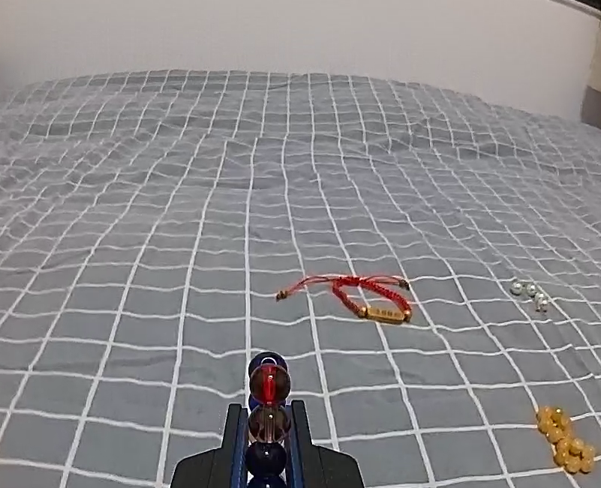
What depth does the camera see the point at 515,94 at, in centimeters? 119.1 cm or so.
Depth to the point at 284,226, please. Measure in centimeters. Somewhere near 51.9 cm.
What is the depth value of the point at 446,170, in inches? 31.3 in.
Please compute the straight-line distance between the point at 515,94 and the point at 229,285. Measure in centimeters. Estimated: 116.6 cm.
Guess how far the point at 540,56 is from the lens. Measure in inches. I'd say 44.8 in.
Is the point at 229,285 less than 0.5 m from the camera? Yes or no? Yes
